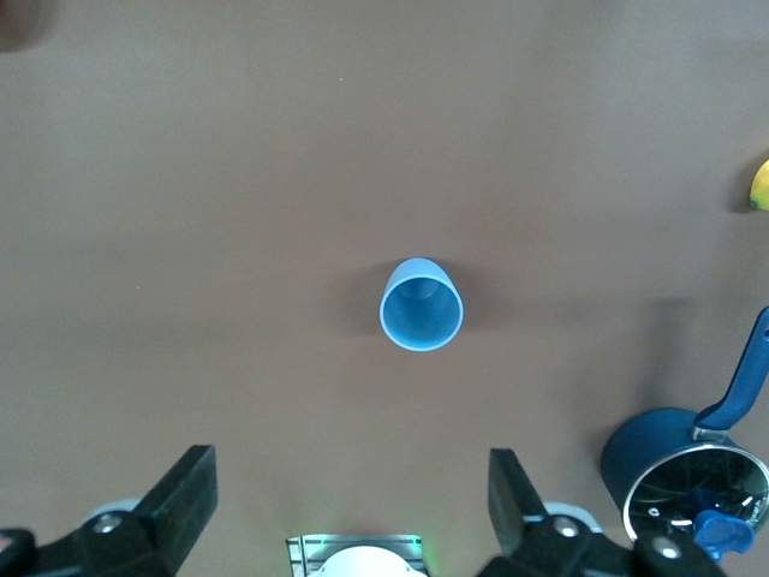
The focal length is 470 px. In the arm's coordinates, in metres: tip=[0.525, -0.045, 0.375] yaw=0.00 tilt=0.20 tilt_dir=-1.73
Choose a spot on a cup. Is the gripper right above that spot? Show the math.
Cup: pixel (421, 309)
Spot straight below the gripper: (384, 240)
Error right in the image ~ 0.041 m
Error up in the image ~ -0.075 m
Image right, in the arm's axes = (cos(yaw), sin(yaw)) = (cos(0.00), sin(0.00)) = (1.000, 0.000)
Image up, in the arm's axes = (-sin(yaw), cos(yaw)) = (0.000, 1.000)
Move = error right * image right + error up * image up = 0.041 * (1.000, 0.000) + (-0.075) * (0.000, 1.000) = (0.041, -0.075) m
Target = tip + move = (0.525, -0.045) + (0.041, -0.075) = (0.566, -0.120) m
Length of the move = sqrt(0.041**2 + (-0.075)**2) = 0.085 m
Lined up (within 0.02 m)? 0.085 >= 0.02, so no
